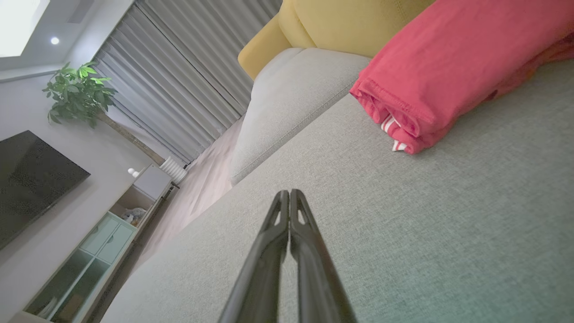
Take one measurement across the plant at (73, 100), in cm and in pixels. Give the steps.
Real span ~ 81.3 cm
Edge pixels: (54, 122), (97, 74)
Apparent span = sqrt((97 - 54)**2 + (122 - 74)**2) = 64 px
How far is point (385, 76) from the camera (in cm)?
21.4
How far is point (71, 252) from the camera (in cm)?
166.2
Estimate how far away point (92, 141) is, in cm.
275.5
